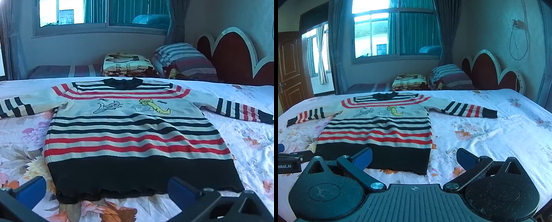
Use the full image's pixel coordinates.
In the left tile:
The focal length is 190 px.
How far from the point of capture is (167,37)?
84.09 inches

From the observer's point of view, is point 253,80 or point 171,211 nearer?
point 171,211

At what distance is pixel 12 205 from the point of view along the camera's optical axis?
2.39 inches

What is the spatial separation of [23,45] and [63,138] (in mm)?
1953

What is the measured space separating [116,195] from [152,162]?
0.344 ft

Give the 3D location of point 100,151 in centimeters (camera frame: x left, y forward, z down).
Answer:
(7.2, 36.0, 8.1)

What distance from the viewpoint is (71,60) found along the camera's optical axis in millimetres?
1991

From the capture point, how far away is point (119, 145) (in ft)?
1.270

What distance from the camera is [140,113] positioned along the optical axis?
1.716 ft

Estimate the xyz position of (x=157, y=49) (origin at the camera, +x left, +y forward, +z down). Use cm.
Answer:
(-25.2, 205.1, -70.5)

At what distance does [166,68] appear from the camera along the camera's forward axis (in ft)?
5.631

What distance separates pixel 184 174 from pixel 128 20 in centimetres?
222.1

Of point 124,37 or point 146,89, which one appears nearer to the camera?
point 146,89

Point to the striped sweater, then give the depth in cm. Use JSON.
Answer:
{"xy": [133, 136], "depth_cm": 42.1}

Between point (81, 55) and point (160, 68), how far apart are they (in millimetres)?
896

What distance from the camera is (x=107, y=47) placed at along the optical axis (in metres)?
2.042

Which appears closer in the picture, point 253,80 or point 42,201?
point 42,201

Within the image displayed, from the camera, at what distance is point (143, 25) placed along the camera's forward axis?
6.986 feet
